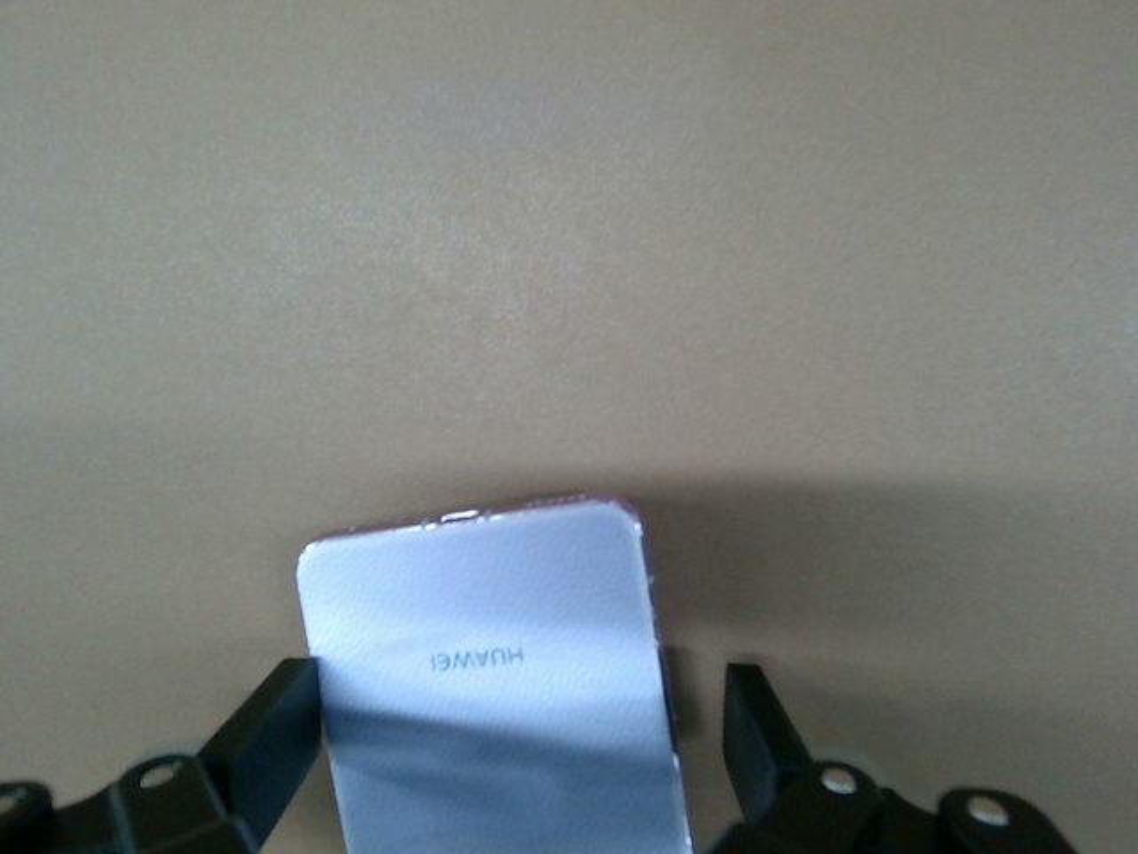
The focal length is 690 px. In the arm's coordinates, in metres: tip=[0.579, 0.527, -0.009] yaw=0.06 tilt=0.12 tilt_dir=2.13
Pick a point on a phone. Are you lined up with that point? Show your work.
Phone: at (484, 641)
Going straight down, the gripper lands at: (528, 680)
Offset right in the image ≈ -0.006 m
Offset up in the image ≈ 0.016 m
Image right, in the arm's axes = (cos(yaw), sin(yaw)) = (cos(0.06), sin(0.06)) = (0.998, 0.060)
Image up, in the arm's axes = (-sin(yaw), cos(yaw)) = (-0.060, 0.998)
Move = offset right × image right + offset up × image up = -0.006 × (0.998, 0.060) + 0.016 × (-0.060, 0.998) = (-0.007, 0.016) m
New position = tip + move = (0.579, 0.527) + (-0.007, 0.016) = (0.572, 0.543) m
Distance to move = √((-0.007)² + 0.016²) = 0.017 m
Lined up (within 0.02 m)? 0.017 < 0.02, so yes
